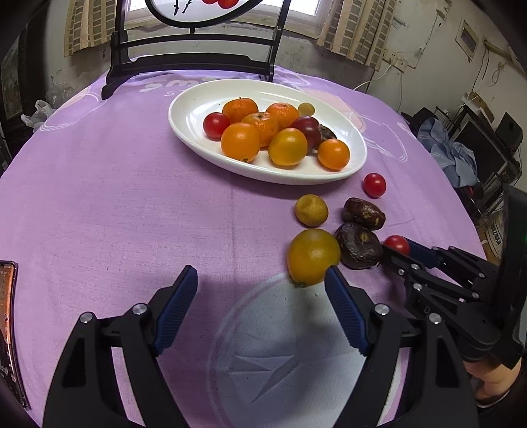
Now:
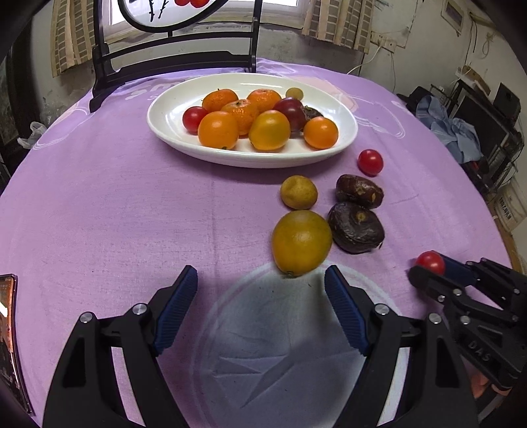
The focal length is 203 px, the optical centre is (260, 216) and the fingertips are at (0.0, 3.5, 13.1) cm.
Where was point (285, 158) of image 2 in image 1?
[302, 177]
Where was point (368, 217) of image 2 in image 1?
[370, 238]
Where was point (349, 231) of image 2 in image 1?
[354, 250]
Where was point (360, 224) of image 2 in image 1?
[363, 244]
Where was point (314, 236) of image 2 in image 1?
[326, 253]
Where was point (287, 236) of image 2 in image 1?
[304, 251]
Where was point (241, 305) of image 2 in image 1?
[256, 309]
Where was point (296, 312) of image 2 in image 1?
[304, 318]
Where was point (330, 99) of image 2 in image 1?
[344, 120]
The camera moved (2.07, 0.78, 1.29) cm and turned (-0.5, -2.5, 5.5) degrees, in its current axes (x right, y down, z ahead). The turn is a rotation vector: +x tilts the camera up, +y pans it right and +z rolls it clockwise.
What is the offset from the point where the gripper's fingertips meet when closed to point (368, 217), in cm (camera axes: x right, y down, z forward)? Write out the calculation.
Same point in image 1: (370, 238)
Lens distortion: too large to triangulate
Depth: about 14.0 cm
Right of the camera: about 8.3 cm
Down from the camera: about 0.0 cm
Offset = (right, down, depth) - fingertips = (8.3, 0.0, 14.0) - (0.0, 3.5, 13.1) = (8.3, -3.5, 0.9) cm
If I closed now, would that point be between the fingertips? no
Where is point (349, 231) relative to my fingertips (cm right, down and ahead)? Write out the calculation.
Same point in image 1: (354, 250)
Lens distortion: too large to triangulate
Depth: about 13.3 cm
Right of the camera: about 6.3 cm
Down from the camera: about 1.1 cm
Offset = (right, down, depth) - fingertips = (6.3, 1.1, 13.3) - (0.0, 3.5, 13.1) = (6.3, -2.4, 0.2) cm
If I closed now, would that point be between the fingertips? no
